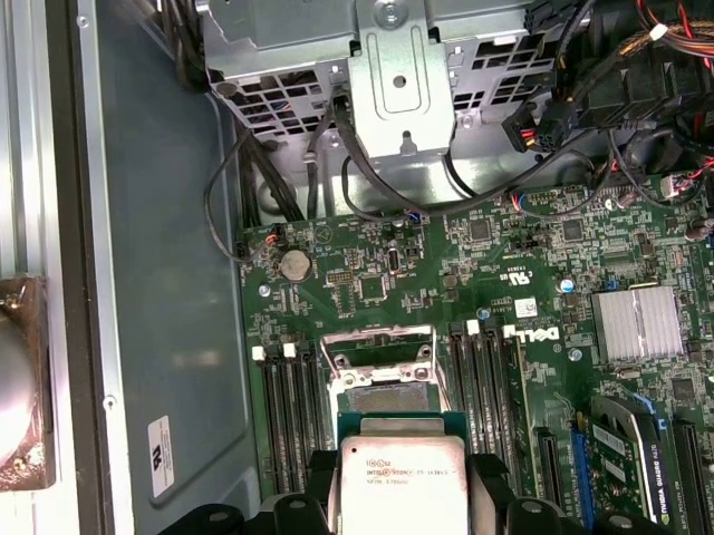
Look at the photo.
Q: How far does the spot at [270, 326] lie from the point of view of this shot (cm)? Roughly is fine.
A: Around 30 cm.
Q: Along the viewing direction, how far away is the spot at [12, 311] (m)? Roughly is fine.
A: Around 0.33 m.
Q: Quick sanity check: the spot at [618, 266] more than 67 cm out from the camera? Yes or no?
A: No.
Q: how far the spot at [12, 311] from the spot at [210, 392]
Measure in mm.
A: Around 204 mm.
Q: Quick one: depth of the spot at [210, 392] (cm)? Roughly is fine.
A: Around 24 cm.
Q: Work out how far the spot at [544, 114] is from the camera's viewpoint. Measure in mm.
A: Around 204 mm.
